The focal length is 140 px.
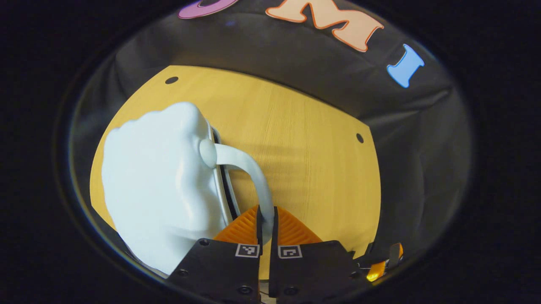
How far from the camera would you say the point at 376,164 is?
1.669 feet

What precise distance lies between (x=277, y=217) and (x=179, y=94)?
486 millimetres

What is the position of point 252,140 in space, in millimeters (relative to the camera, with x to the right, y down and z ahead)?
(-48, -44, 354)

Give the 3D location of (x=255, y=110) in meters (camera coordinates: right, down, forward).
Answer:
(-0.047, -0.157, 0.397)

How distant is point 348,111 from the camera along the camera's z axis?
0.549 meters

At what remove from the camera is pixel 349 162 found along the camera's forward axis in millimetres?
442

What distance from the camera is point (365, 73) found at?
0.322m

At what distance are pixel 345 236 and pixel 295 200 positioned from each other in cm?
25.3

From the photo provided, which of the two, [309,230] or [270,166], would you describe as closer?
[309,230]

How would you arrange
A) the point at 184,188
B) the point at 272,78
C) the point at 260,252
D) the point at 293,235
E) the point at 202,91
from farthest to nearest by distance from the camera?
the point at 272,78 > the point at 202,91 > the point at 184,188 > the point at 293,235 > the point at 260,252

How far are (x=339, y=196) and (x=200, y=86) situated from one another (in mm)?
630

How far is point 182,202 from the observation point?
0.390ft

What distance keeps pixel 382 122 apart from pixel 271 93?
1.872 feet

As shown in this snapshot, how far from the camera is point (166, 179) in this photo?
0.404 ft

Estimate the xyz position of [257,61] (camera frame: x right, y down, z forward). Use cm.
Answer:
(-4.9, -38.6, 37.9)

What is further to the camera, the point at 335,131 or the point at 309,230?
the point at 335,131

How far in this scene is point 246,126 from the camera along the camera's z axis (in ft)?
1.197

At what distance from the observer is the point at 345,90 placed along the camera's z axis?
0.437 meters

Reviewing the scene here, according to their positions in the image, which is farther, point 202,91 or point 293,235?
point 202,91

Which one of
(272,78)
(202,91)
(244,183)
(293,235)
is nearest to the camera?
(293,235)

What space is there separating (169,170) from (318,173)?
1.194ft

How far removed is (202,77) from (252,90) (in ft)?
0.716

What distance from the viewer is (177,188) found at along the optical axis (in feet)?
0.400
